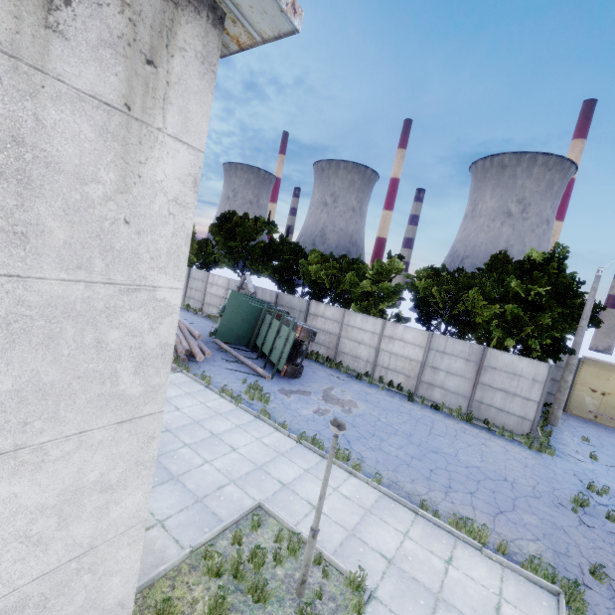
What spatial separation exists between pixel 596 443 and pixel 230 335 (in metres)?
20.9

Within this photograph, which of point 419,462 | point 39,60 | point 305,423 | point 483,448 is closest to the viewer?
point 39,60

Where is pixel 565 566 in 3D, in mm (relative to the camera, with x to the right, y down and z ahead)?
(6276, 6311, 7779)

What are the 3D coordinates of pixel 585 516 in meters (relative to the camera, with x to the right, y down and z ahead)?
(8.71, 6.55, 10.04)

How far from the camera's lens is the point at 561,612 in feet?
20.9

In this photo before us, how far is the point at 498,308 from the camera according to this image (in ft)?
63.1

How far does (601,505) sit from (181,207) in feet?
51.3

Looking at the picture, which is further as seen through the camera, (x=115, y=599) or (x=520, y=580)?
(x=520, y=580)

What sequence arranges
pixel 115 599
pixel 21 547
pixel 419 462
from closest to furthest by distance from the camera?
1. pixel 21 547
2. pixel 115 599
3. pixel 419 462

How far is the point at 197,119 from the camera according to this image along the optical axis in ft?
9.92

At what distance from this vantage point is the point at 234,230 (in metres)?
28.6

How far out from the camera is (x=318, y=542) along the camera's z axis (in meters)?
6.95

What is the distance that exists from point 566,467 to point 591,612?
801 centimetres

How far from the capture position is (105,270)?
268 centimetres

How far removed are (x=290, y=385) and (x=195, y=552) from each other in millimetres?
9768

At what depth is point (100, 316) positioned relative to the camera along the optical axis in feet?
8.96

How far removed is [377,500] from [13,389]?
891 centimetres

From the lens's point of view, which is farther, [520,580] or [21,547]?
[520,580]

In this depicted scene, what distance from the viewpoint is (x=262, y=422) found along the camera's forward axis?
38.1 feet

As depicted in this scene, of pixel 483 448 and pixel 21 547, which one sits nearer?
pixel 21 547

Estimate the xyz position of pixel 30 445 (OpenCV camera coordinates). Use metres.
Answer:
(-2.23, 1.11, 2.53)

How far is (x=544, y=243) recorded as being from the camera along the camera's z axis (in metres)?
80.5

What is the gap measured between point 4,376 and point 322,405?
12854 mm
